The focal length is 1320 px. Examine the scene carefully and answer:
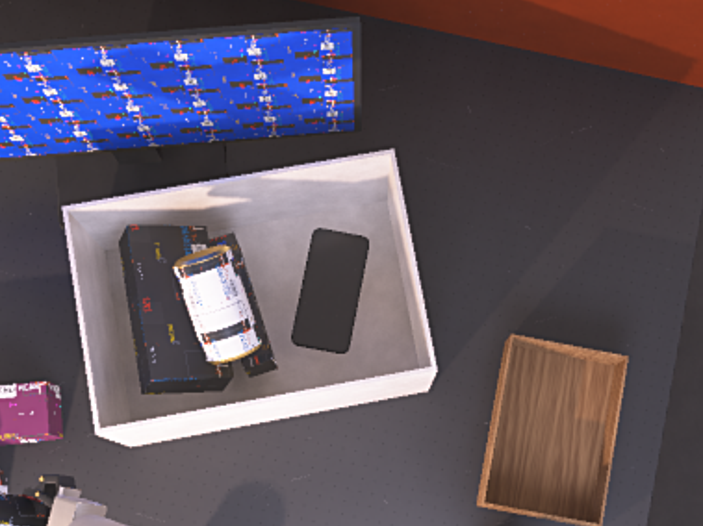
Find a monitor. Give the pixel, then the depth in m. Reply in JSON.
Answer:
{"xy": [93, 100], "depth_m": 1.448}

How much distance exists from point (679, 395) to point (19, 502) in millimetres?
1501

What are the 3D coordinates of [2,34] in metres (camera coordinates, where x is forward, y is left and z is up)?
(1.775, 0.462, 0.304)

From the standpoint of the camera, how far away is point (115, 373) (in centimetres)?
162.2

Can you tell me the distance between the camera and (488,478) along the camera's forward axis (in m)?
1.65

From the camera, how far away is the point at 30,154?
1620 millimetres

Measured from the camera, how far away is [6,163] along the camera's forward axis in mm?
1739

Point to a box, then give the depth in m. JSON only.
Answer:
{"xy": [166, 312], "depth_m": 1.533}

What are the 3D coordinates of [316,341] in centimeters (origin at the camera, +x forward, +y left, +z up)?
(167.6, 4.5, -10.0)

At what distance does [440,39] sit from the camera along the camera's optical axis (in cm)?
176.8

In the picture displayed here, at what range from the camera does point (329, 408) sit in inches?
65.07

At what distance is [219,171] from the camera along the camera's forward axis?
67.85 inches

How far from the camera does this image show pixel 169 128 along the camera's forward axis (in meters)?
1.56
